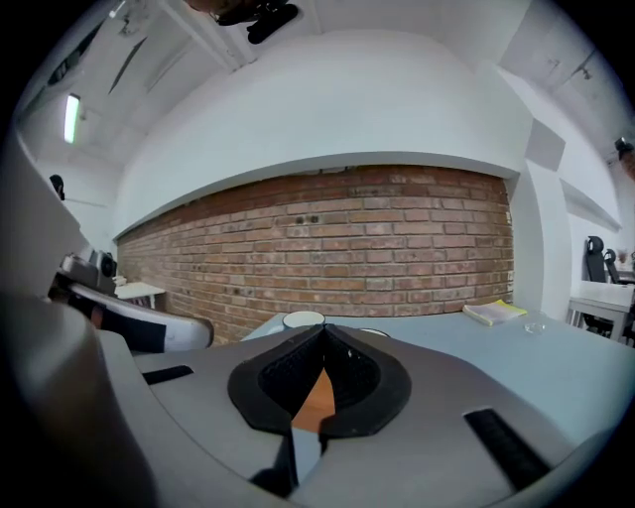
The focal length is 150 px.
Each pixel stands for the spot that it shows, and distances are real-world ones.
How much is the distance from the spot at [441, 335] to the spot at [261, 144]? Tell me briefly.
Answer: Around 105.8 centimetres, point to point.
Could you tell me how far apart the spot at [302, 350] and the spot at [247, 203] really are? Tell me briefly.
Answer: 83.6 centimetres
Which of these is closer to the viewer: the spot at [247, 203] or the spot at [272, 154]? Answer in a sentence.
Answer: The spot at [272, 154] is nearer.
i need the depth for the spot at [433, 227]
Tell me briefly.
Answer: 56.1 centimetres, roughly.
i need the depth for the spot at [261, 144]
Answer in a sentence.
Answer: I'd estimate 58.6 centimetres.
How far is the spot at [357, 168] from me, looking through this camera? Tell me briefly.
Answer: Somewhere near 62.9 centimetres.
Is the spot at [441, 335] or the spot at [302, 350] the nearer one? Answer in a sentence.
Answer: The spot at [302, 350] is nearer the lens.
